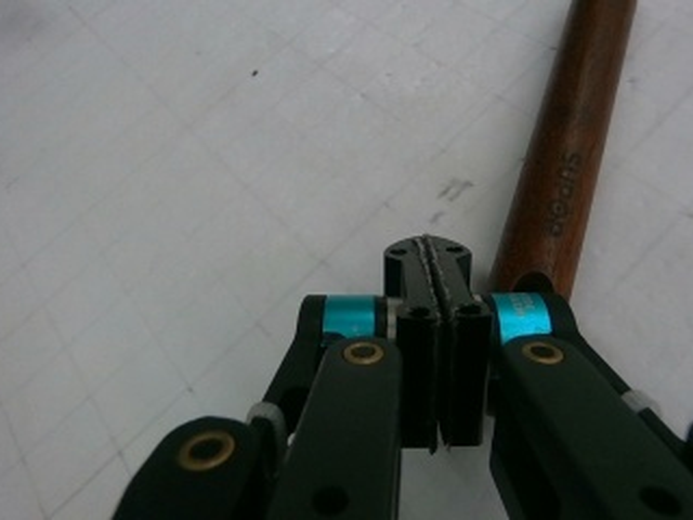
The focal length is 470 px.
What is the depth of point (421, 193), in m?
0.132
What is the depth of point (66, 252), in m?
0.156
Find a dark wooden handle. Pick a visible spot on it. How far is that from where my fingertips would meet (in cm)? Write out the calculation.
Where the fingertips would meet: at (411, 286), depth: about 11.2 cm
Dark wooden handle: at (538, 254), depth: about 10.6 cm
Forward = object depth - fingertip depth = 10.6 - 11.2 = -0.6 cm
Right of the fingertips: about 2.8 cm
Down from the fingertips: about -0.8 cm
Distance = sqrt(forward^2 + right^2 + down^2) = sqrt((-0.6)^2 + 2.8^2 + (-0.8)^2) = 3.0 cm
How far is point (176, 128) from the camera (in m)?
0.168
